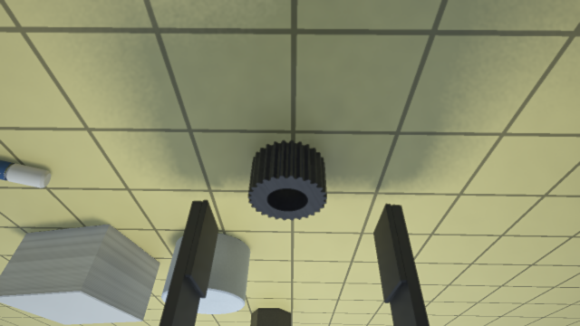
**What's the depth to the block at x=80, y=276? Reply in plain English.**
Looking through the camera, the block at x=80, y=276 is about 14.9 centimetres away.

**What's the camera's distance to the surface at x=141, y=71? Reply in plain English.**
From the viewpoint of this photo, the surface at x=141, y=71 is 9.6 centimetres away.

**Which would the camera see as farther away: the surface at x=293, y=247 or the nut at x=270, y=317? Reply in plain English.**
Comparing the nut at x=270, y=317 and the surface at x=293, y=247, the more distant object is the nut at x=270, y=317.

**Can you tell how far the gear at x=287, y=173 is from the camera? Reply in plain English.**
The gear at x=287, y=173 is at a depth of 10.8 centimetres.

**What's the camera-distance offset of the cylinder at x=222, y=276 beyond the surface at x=527, y=59? Reply in plain English.**
Relative to the surface at x=527, y=59, the cylinder at x=222, y=276 is further back by 6.9 centimetres.

**Work out how much farther the surface at x=122, y=218 lies from the camera than the surface at x=158, y=33 does. Reply in plain English.**
The surface at x=122, y=218 is farther from the camera than the surface at x=158, y=33 by 7.7 centimetres.

**Quick one: depth of the surface at x=424, y=0? Reply in plain English.**
Relative to the camera, the surface at x=424, y=0 sits at a depth of 7.8 centimetres.

**What's the length of the vector from the nut at x=270, y=317 to the cylinder at x=222, y=276? Reply in plain English.**
Between the nut at x=270, y=317 and the cylinder at x=222, y=276, the distance is 13.5 centimetres.

